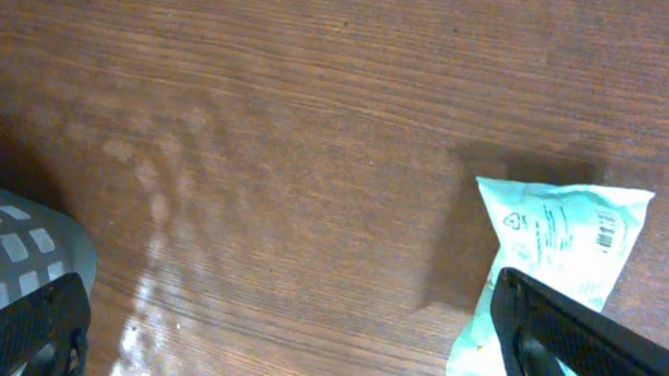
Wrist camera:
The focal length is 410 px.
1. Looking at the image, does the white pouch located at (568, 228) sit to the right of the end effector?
yes
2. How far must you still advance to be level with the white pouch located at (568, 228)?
3.9in
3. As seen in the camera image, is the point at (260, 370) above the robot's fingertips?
no
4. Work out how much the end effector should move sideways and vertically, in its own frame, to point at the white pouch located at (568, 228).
right: 5.5in / down: 2.2in
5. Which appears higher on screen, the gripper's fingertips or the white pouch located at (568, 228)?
the white pouch located at (568, 228)
